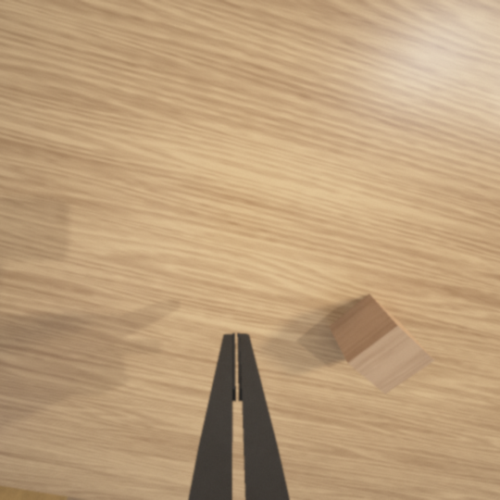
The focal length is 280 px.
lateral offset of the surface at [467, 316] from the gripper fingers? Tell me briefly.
13.9 cm right, roughly.
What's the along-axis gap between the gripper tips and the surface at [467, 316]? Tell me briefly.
5.5 cm more.
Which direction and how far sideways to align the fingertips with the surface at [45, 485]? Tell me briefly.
About 15.4 cm left, I think.
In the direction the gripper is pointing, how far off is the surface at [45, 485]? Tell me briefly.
6.0 cm or so.
